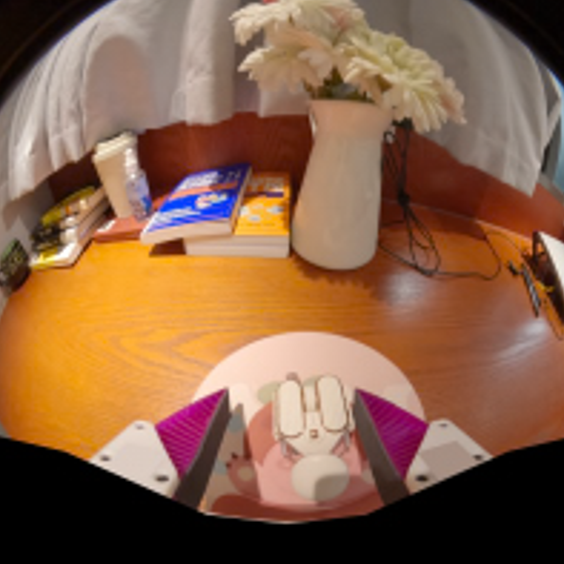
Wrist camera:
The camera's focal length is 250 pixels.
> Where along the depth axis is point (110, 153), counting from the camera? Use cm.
Approximately 29.4cm.
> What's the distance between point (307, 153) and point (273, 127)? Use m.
Approximately 0.084m.
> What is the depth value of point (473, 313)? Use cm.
Approximately 28.6cm.
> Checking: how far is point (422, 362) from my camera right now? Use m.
Approximately 0.240m.
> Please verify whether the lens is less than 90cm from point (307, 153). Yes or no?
Yes.
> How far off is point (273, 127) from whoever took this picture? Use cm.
Approximately 40.2cm.
